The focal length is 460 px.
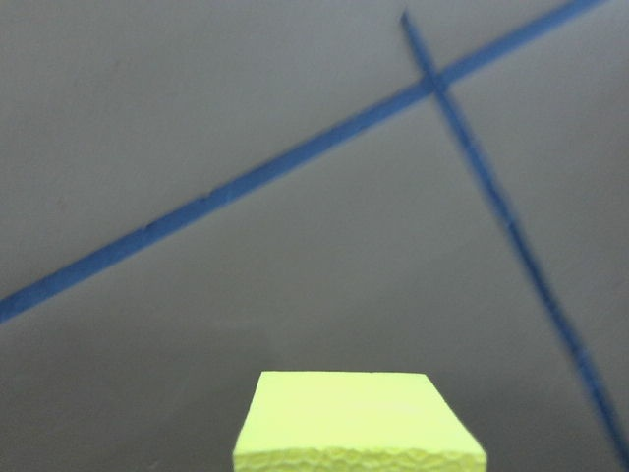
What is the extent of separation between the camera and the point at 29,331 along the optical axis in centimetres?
21.3

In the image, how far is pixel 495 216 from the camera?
0.245 meters

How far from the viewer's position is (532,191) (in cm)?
24.9

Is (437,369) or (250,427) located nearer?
(250,427)

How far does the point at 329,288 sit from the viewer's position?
232 millimetres

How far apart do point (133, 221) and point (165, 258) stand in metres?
0.024

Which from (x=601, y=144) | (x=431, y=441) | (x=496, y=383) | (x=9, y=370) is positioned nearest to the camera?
(x=431, y=441)

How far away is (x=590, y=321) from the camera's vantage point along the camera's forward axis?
246 mm

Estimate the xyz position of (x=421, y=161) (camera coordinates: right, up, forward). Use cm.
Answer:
(5.6, 4.1, 24.3)

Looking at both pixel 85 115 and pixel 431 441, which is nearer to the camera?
pixel 431 441

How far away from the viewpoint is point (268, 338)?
22.6cm

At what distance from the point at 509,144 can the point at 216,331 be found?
7.27 inches

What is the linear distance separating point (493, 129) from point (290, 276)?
0.137m

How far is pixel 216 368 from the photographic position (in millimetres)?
221

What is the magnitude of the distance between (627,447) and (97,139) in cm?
31.7

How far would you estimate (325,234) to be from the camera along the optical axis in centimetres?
23.4

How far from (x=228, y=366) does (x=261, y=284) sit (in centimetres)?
4.2

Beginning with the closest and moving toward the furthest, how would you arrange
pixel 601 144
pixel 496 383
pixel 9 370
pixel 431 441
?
1. pixel 431 441
2. pixel 9 370
3. pixel 496 383
4. pixel 601 144

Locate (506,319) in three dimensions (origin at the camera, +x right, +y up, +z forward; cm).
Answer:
(10.1, -4.2, 24.1)

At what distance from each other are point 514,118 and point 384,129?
7.4 cm

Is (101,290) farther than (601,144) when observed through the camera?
No

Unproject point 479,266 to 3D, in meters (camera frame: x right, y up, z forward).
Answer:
(0.087, -0.015, 0.242)

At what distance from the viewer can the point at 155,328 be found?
22.0 cm
